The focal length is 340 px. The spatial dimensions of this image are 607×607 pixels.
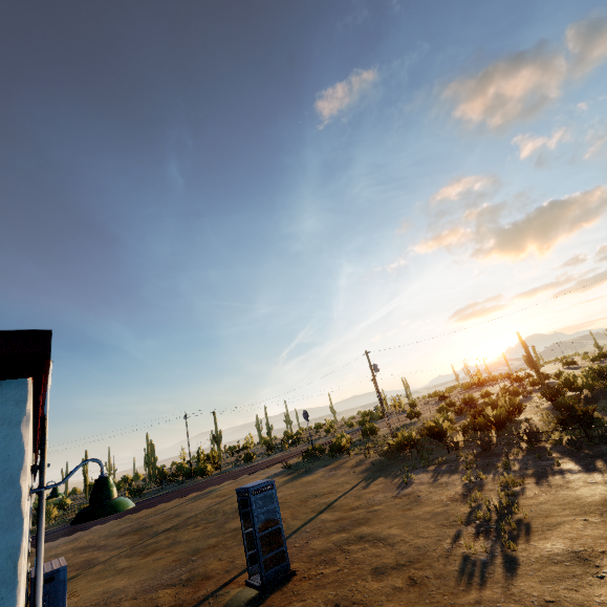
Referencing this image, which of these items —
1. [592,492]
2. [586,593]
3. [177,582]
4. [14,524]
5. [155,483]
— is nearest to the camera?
[14,524]

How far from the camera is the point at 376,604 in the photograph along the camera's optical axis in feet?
26.7

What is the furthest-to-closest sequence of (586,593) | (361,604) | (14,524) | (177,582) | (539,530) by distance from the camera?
(177,582) → (539,530) → (361,604) → (586,593) → (14,524)

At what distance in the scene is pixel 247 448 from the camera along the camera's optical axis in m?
78.8

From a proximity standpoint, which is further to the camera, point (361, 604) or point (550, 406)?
point (550, 406)

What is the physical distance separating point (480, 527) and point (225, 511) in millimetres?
15975

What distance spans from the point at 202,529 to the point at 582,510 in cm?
1728

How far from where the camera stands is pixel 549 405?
1290 inches

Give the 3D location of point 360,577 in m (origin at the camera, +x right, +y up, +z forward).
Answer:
(1.54, -7.59, 9.58)

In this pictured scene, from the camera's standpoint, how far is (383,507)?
15162mm

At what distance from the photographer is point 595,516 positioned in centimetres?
990

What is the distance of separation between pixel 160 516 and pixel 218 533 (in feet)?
33.5

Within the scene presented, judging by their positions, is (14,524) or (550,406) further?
(550,406)

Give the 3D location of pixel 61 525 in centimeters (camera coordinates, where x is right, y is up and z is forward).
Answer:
(-2351, -2153, 3225)

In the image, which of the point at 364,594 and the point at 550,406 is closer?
the point at 364,594

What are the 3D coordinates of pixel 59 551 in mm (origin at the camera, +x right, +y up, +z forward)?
(-15338, -15565, 20905)

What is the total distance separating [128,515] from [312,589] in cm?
2589

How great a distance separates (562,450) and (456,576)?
41.3 feet

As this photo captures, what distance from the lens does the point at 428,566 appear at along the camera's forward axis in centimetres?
929

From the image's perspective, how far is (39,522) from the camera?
10.2 ft

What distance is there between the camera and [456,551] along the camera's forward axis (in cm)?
969

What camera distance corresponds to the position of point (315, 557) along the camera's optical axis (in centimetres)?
1165

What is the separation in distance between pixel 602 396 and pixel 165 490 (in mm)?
44562
